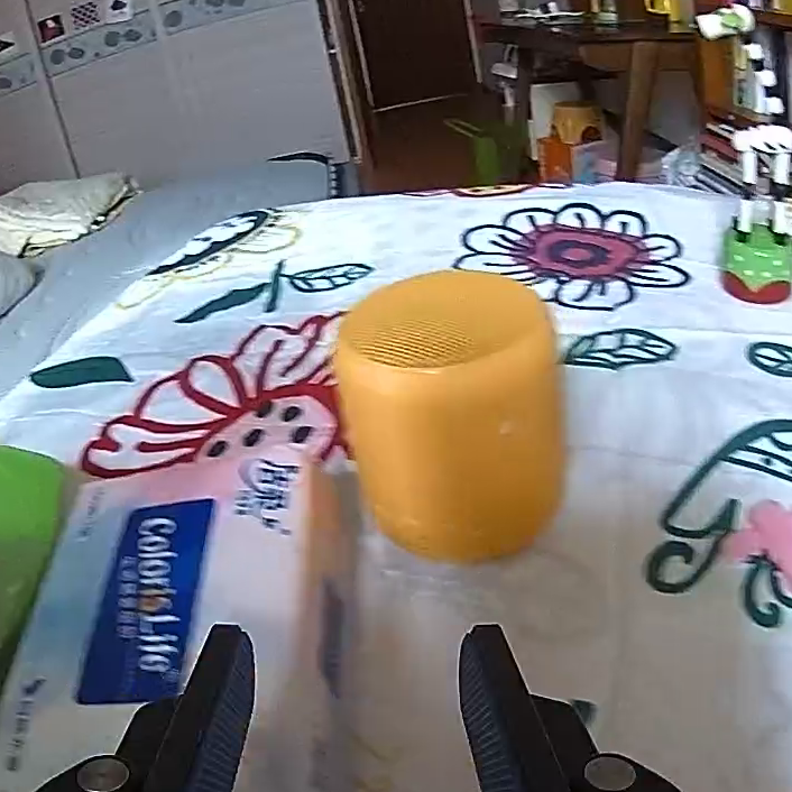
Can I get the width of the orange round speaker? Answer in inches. 2.6
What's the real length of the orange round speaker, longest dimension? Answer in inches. 3.7
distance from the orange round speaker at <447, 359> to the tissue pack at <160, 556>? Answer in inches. 3.9
